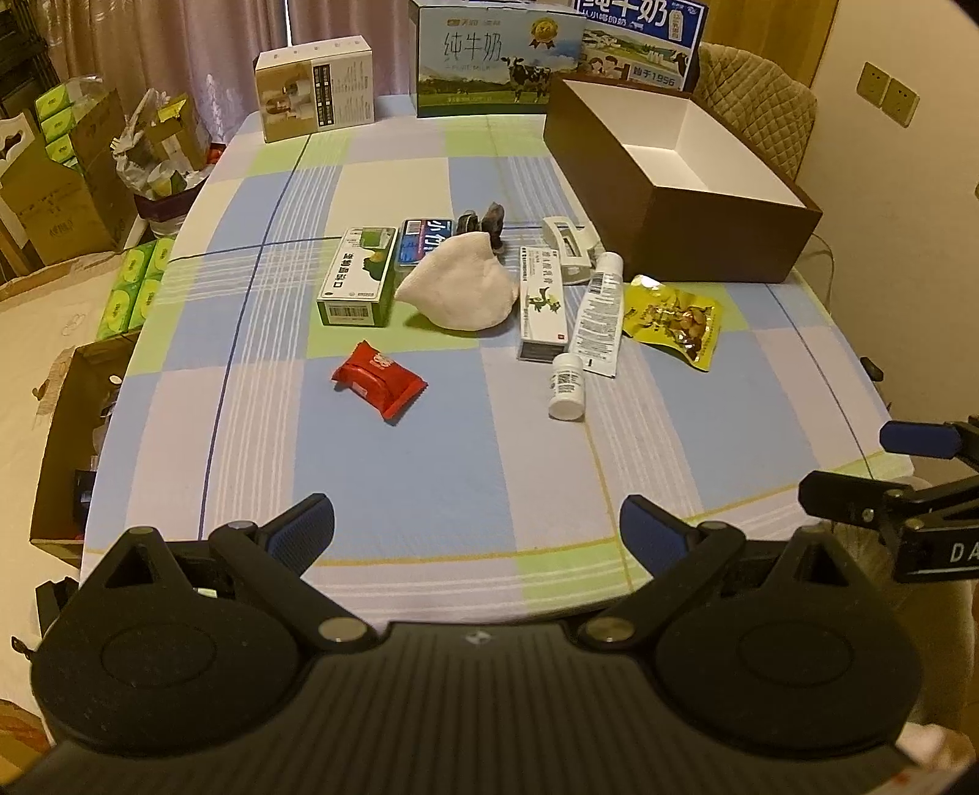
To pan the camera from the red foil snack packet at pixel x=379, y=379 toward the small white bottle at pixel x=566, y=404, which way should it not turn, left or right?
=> left
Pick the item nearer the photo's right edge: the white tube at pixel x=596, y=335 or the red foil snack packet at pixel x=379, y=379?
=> the white tube
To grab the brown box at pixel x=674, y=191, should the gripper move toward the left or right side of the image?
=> right
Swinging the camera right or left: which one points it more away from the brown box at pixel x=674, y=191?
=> left
